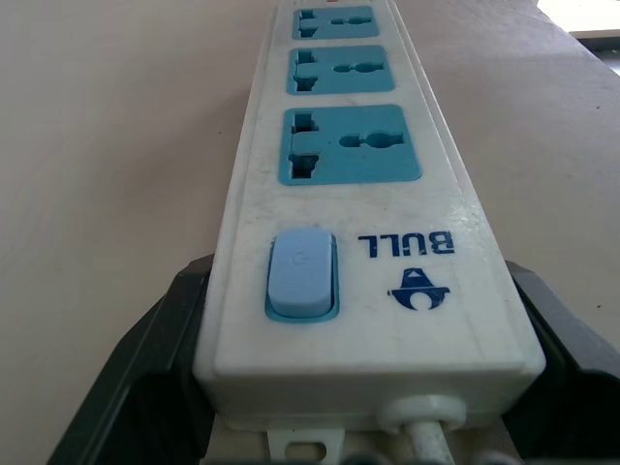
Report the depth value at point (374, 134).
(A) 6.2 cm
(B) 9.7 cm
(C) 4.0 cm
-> (B) 9.7 cm
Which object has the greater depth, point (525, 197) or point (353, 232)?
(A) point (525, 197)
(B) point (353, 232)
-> (A) point (525, 197)
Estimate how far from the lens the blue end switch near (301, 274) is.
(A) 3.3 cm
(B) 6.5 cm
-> (B) 6.5 cm
